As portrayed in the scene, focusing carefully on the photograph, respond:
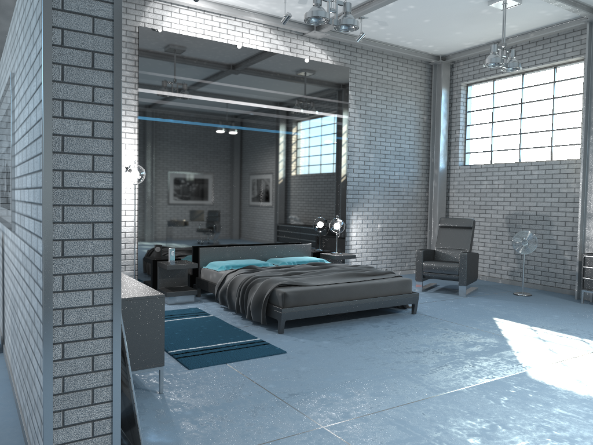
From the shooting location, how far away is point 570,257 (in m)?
7.64

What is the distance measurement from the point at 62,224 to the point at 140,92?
484 centimetres

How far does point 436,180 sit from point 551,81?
8.12ft

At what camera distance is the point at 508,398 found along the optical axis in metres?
3.54

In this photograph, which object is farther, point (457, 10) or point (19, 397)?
point (457, 10)

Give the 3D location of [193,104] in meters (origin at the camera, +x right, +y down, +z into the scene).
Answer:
(-1.40, -1.60, 6.94)

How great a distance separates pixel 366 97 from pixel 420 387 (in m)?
6.06

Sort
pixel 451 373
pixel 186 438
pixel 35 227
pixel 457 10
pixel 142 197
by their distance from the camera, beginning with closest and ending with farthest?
pixel 35 227 → pixel 186 438 → pixel 451 373 → pixel 142 197 → pixel 457 10

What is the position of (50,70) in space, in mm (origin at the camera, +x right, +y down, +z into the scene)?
(-993, -612, 2069)

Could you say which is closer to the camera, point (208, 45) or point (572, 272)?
point (208, 45)

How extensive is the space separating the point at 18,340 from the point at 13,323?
45 cm

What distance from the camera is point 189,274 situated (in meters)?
7.03

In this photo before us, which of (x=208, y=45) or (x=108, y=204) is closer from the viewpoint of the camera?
(x=108, y=204)

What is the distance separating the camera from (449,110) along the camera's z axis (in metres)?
9.54

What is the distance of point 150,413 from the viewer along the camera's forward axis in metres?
3.19

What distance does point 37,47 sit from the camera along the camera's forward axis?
2220mm

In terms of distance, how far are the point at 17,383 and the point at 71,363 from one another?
1.42m

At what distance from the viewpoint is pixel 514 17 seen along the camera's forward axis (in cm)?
736

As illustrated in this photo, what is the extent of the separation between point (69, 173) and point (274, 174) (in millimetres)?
5604

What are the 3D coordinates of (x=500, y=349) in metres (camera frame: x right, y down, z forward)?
(1.87, 1.17, 4.72)

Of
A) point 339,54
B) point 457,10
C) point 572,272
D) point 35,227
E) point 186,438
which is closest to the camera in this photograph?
point 35,227

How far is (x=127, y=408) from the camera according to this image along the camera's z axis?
263 cm

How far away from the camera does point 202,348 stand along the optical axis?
14.9 feet
